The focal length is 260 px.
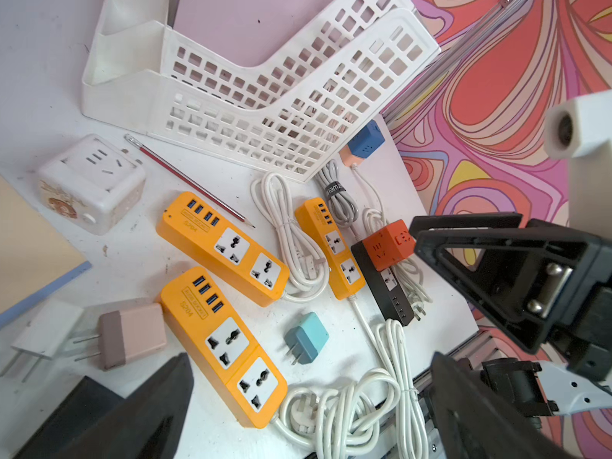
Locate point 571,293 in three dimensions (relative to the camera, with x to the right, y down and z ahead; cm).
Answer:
(13.5, 3.0, 12.9)

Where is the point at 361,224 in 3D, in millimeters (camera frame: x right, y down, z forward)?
(118, -10, 540)

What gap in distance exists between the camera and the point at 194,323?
0.246 m

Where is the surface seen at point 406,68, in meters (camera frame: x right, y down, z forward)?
(0.123, -0.184, 0.308)

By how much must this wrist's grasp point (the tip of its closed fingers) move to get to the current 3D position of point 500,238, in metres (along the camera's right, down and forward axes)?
(0.110, -0.044, 0.049)

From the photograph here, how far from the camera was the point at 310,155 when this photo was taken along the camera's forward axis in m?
0.420

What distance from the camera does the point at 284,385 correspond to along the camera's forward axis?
0.909 feet

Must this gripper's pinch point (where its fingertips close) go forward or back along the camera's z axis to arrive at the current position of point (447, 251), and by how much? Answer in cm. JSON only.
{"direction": "forward", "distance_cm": 6.8}

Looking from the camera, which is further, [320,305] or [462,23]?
[462,23]

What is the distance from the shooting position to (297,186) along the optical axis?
1.530 feet

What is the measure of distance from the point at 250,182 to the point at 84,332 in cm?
25.7

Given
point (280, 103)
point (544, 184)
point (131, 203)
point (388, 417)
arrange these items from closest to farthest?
1. point (131, 203)
2. point (280, 103)
3. point (388, 417)
4. point (544, 184)

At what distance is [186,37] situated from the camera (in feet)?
1.030

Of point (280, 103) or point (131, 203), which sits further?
point (280, 103)

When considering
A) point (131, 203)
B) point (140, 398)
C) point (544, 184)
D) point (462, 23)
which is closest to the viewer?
point (140, 398)

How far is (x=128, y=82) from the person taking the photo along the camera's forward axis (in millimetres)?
267

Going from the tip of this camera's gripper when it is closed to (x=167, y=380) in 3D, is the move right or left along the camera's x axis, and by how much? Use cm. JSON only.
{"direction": "left", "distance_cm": 4.7}

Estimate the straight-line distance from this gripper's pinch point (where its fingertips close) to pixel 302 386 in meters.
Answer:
0.251

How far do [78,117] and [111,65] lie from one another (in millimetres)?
86

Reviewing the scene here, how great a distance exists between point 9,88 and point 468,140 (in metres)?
0.928

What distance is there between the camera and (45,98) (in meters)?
0.274

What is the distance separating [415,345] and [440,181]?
1.723 feet

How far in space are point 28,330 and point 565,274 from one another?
342mm

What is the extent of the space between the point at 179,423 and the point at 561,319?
184 millimetres

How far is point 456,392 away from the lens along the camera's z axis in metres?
0.079

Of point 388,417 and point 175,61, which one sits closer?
point 175,61

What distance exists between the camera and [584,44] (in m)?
0.571
